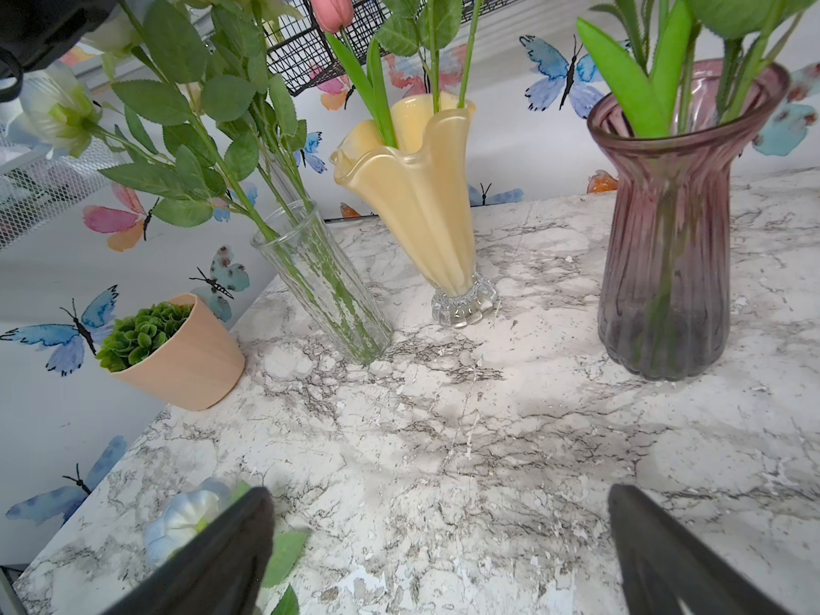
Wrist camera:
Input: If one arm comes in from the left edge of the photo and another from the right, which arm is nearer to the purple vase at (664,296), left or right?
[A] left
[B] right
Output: [B]
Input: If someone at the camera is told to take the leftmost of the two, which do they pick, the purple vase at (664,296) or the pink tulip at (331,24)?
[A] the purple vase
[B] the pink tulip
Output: [B]
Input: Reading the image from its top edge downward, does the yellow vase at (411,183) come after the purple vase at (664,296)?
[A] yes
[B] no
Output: [B]
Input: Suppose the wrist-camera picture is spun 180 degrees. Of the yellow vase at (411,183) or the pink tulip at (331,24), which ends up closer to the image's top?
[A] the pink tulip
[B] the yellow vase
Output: [B]
